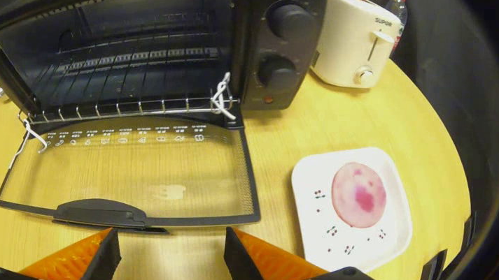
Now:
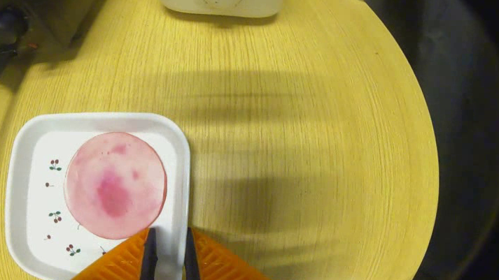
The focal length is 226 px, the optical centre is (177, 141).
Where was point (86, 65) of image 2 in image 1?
[305, 123]
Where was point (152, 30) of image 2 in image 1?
[328, 99]
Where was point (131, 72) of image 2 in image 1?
[340, 130]
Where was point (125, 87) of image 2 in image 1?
[344, 139]
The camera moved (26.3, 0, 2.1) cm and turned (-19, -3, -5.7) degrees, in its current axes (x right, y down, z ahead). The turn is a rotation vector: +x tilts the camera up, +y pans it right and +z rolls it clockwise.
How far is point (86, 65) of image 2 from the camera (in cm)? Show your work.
Match in image 1: (305, 123)
Lens distortion: too large to triangulate
Depth by eye: about 19.5 cm
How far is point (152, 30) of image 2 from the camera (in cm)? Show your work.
Match in image 1: (328, 99)
Lens distortion: too large to triangulate
Depth by eye: about 19.9 cm
